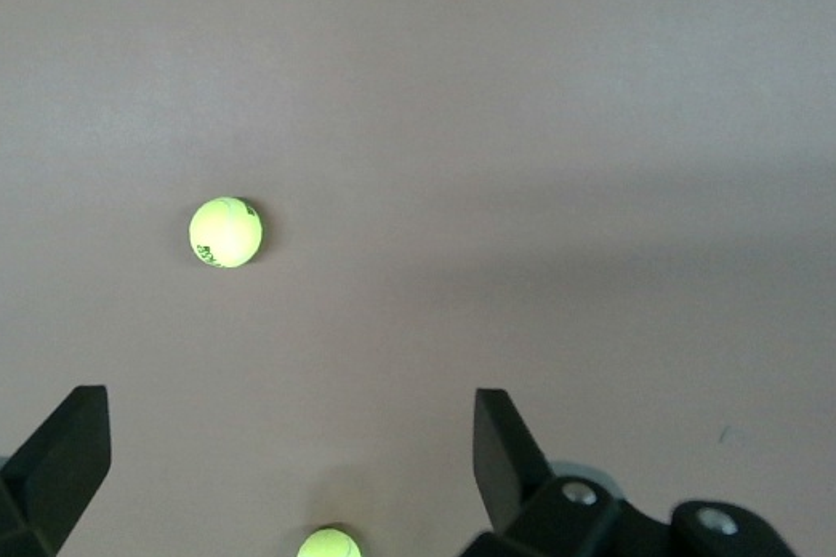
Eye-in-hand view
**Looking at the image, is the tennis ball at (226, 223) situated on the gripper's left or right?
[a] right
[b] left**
[b]

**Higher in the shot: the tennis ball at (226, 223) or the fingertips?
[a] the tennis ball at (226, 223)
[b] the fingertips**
[a]

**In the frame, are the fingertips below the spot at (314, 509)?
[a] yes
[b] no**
[b]

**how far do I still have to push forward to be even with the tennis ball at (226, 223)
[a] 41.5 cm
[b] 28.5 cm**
[a]

